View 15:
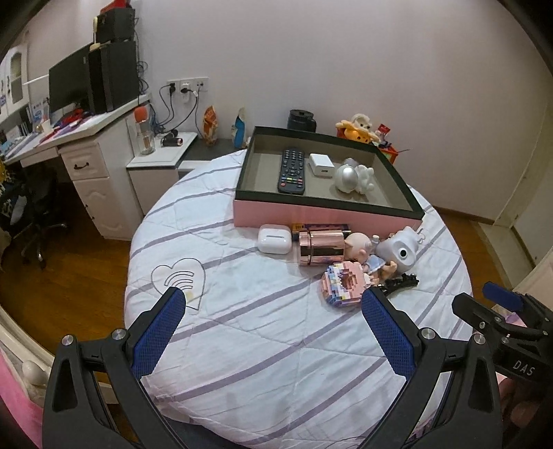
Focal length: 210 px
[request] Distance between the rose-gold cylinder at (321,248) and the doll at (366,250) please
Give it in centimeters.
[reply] Approx. 6.1 centimetres
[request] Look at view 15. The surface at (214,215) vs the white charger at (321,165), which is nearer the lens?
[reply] The surface at (214,215)
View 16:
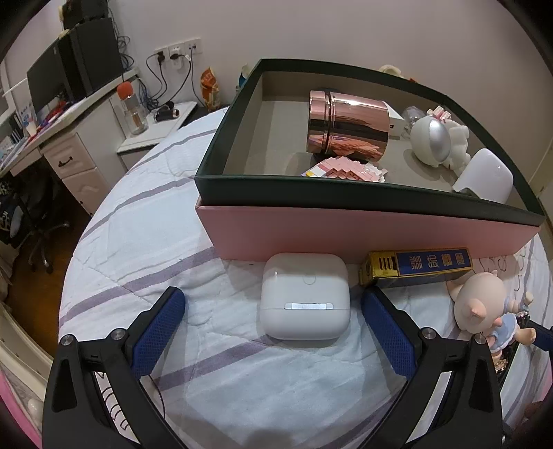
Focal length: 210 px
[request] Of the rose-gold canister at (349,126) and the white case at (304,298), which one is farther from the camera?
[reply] The rose-gold canister
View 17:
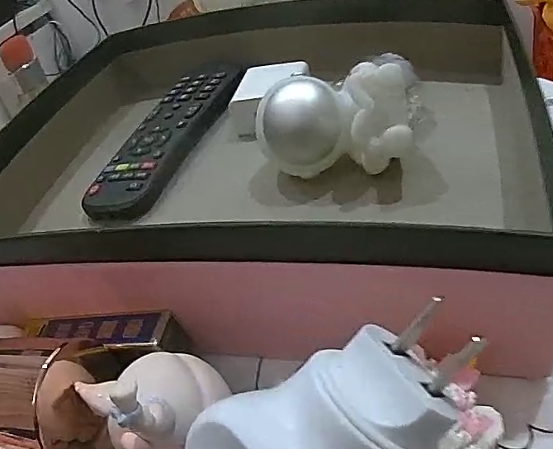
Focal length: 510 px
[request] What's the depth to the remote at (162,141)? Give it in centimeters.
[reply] Approx. 27.9 centimetres
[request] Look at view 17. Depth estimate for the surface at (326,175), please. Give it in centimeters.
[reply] Approx. 24.6 centimetres
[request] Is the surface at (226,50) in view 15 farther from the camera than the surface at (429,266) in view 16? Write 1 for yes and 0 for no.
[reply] 1
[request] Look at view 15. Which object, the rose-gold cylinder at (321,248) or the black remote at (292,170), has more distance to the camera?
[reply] The black remote
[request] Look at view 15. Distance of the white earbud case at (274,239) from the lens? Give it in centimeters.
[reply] Approx. 25.7 centimetres
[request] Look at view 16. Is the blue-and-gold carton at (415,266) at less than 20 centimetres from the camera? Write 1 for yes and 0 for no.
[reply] 1
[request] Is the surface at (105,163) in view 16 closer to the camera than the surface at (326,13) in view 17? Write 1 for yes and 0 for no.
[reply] 0
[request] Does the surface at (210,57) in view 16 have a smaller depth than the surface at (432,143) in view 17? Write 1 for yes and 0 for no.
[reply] 0
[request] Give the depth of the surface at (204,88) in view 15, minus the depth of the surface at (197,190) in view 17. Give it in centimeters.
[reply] 70.6 centimetres
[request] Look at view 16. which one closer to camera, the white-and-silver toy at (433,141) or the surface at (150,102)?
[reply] The white-and-silver toy at (433,141)
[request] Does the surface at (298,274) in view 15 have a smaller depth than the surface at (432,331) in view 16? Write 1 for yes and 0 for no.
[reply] 0
